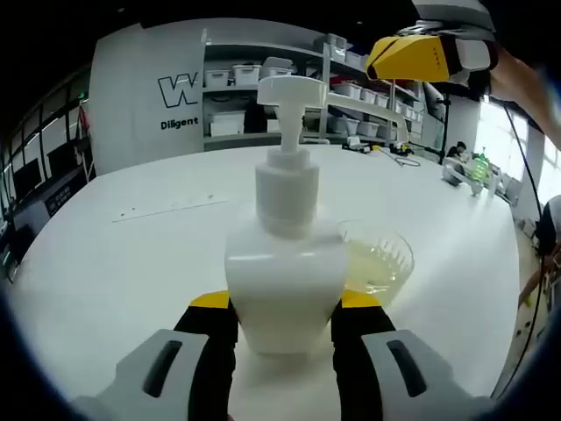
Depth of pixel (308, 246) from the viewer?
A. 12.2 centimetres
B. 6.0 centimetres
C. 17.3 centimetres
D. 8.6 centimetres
D
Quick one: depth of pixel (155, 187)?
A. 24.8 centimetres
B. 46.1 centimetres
B
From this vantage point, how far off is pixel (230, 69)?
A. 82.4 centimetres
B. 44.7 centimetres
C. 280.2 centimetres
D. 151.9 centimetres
D
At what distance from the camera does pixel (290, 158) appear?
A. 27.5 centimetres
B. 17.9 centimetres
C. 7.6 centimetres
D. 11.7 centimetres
C
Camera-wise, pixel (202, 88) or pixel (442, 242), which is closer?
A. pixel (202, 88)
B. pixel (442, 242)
B
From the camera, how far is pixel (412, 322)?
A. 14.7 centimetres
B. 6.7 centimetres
A
